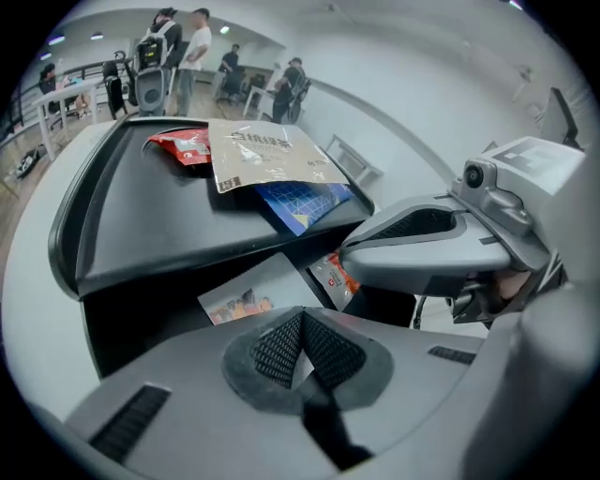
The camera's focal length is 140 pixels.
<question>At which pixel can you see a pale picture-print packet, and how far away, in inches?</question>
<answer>(245, 298), 4 inches</answer>
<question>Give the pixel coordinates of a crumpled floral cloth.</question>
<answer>The camera can't see the crumpled floral cloth from here.</answer>
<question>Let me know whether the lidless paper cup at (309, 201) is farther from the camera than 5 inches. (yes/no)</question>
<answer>I can't tell, because I don't see any lidless paper cup.</answer>
